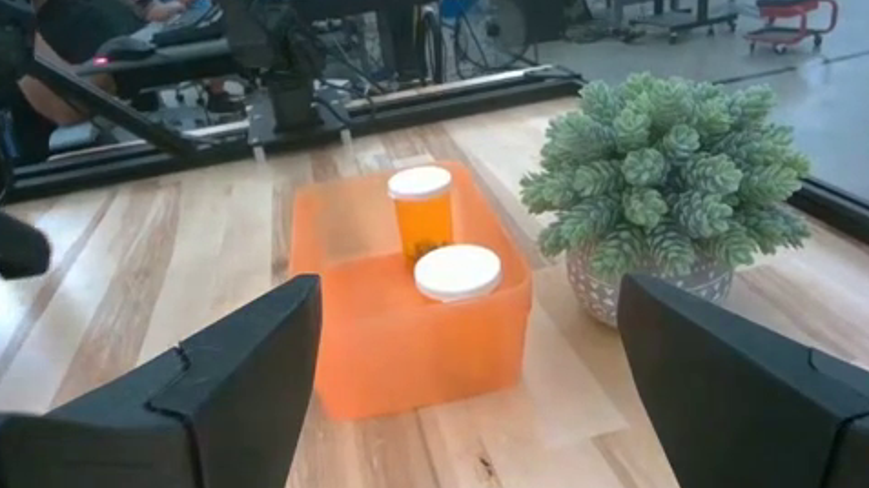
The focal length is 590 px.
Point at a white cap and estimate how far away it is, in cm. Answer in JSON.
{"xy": [456, 270], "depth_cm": 32.9}
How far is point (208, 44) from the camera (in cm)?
116.3
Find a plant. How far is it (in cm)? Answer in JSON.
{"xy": [665, 181], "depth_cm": 29.9}
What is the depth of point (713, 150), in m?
0.30
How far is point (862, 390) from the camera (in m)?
0.06
